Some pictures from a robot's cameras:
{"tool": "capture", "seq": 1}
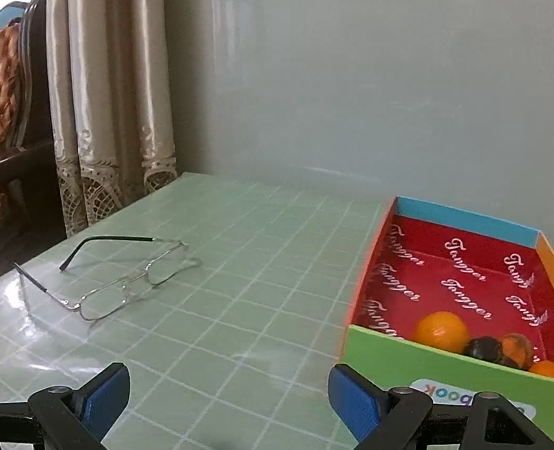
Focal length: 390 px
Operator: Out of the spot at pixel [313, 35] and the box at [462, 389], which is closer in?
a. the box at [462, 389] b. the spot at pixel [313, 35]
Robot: a
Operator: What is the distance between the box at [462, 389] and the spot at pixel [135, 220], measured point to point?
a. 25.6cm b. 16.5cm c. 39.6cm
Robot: c
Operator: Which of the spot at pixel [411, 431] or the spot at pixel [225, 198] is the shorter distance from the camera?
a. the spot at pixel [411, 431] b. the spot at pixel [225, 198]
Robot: a
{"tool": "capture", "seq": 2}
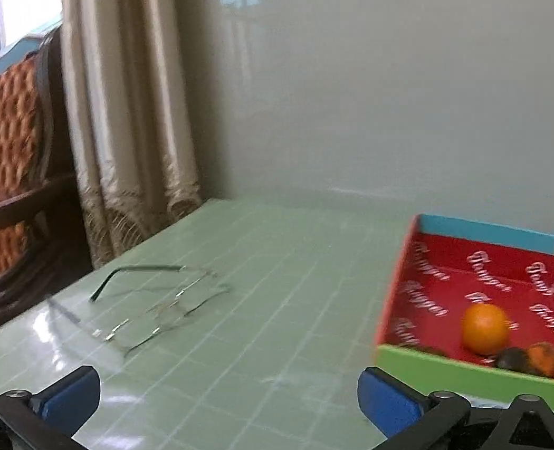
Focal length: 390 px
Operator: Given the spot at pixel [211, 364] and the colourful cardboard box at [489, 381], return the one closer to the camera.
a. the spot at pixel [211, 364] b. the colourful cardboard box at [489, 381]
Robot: b
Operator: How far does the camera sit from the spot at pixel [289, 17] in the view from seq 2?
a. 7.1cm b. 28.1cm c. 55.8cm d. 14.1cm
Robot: c
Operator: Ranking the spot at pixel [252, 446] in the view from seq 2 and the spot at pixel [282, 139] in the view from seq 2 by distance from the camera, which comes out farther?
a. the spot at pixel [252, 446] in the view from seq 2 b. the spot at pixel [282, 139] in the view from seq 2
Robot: b
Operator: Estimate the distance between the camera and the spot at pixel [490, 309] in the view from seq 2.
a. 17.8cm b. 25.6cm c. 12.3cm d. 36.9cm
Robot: b
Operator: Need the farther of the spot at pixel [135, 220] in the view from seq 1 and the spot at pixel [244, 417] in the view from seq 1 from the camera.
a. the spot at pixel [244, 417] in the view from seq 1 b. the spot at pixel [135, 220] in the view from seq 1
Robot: b
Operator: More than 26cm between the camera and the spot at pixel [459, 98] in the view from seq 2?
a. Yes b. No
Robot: a
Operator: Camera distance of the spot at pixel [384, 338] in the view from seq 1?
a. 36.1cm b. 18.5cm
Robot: b
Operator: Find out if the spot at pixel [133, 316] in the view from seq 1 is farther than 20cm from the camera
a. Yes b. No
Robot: a
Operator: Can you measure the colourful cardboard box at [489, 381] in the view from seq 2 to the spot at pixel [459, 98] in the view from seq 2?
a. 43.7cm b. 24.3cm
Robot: a
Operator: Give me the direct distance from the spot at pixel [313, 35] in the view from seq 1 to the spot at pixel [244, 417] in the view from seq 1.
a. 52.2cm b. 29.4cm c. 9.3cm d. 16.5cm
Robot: a
